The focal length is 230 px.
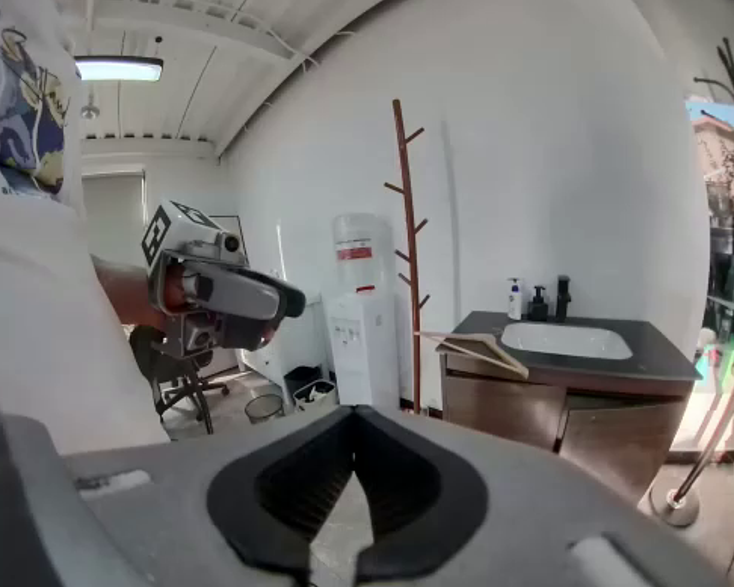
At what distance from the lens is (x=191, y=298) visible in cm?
17.2

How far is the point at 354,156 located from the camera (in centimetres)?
134.0

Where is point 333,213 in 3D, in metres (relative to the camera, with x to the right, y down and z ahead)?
(-0.238, -0.568, 1.548)

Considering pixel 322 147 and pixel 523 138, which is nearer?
pixel 523 138

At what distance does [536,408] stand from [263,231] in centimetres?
252.8

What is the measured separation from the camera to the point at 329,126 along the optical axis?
4.618 ft

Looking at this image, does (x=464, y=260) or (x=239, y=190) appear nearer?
(x=464, y=260)

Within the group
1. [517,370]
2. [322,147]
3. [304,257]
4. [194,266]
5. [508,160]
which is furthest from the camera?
[304,257]

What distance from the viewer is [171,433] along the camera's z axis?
1.20 m

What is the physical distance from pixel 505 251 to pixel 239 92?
281.2cm

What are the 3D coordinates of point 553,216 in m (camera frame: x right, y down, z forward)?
(0.775, -0.315, 0.775)

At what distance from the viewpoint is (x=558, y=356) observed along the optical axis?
1.756 feet

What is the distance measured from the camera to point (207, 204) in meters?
2.49

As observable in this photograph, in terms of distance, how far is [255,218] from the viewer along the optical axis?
2.30m

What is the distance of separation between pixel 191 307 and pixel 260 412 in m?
1.28

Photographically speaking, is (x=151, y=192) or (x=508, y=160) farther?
(x=151, y=192)

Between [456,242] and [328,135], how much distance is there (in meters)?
1.21

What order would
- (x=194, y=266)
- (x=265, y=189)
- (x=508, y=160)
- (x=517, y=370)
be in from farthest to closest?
(x=265, y=189) → (x=508, y=160) → (x=517, y=370) → (x=194, y=266)

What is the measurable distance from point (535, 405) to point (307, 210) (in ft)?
5.95

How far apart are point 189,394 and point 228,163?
9.698ft

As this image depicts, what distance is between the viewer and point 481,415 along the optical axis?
65.0 centimetres

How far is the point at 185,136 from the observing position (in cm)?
212.8

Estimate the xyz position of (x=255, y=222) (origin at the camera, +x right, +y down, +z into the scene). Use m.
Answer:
(-1.233, -0.795, 2.309)
